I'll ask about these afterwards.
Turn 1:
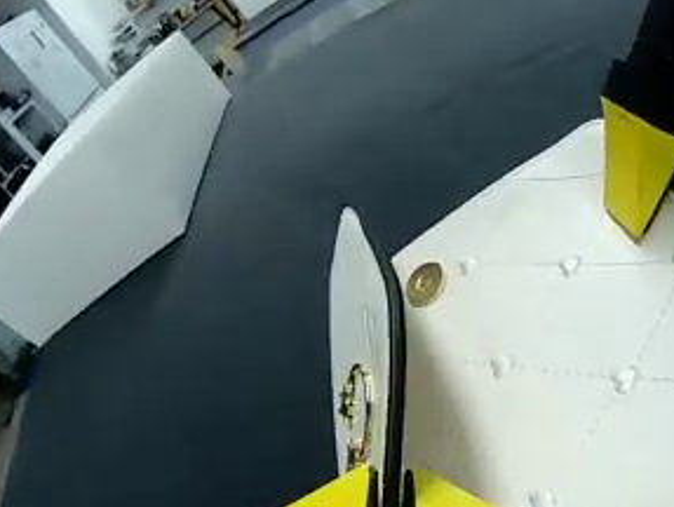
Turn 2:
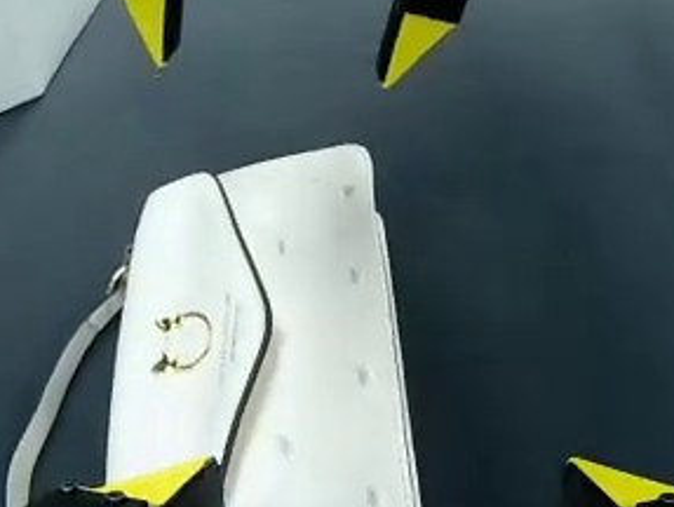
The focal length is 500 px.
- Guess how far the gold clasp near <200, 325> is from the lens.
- around 21.5 cm
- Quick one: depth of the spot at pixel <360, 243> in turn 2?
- around 22.7 cm
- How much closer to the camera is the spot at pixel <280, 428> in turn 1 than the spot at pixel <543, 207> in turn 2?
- 4.2 cm
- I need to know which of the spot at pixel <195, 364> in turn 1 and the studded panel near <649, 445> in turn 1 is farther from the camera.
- the spot at pixel <195, 364> in turn 1
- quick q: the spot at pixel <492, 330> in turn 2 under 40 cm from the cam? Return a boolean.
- true
